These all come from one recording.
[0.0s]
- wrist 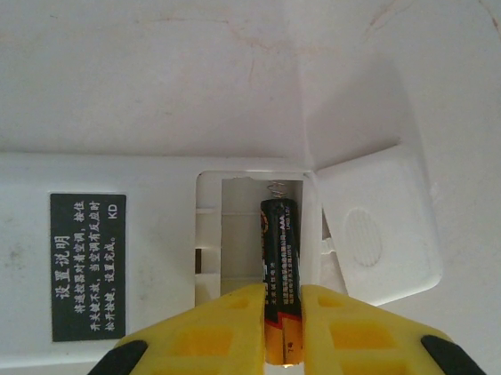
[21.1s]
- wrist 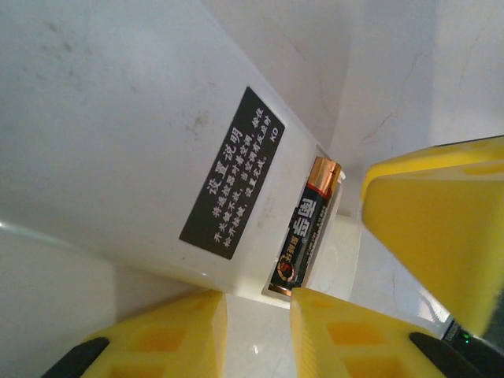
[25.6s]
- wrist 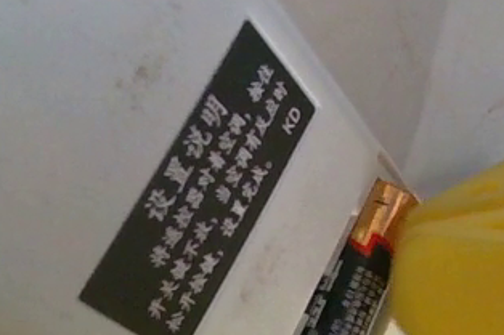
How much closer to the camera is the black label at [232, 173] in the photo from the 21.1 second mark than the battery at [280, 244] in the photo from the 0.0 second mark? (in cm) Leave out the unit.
2.2
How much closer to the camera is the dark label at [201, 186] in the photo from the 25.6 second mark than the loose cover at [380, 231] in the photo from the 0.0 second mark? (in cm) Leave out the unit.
3.8
